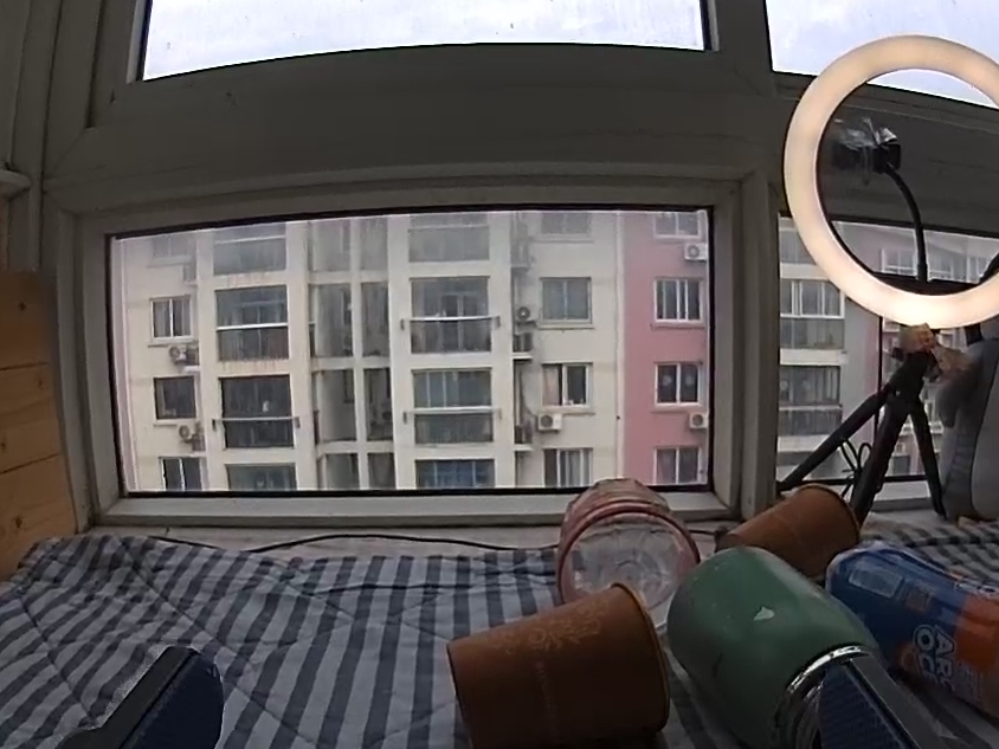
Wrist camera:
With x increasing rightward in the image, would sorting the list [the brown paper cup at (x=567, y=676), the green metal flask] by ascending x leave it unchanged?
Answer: yes
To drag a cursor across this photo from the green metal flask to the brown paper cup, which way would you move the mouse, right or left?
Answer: left
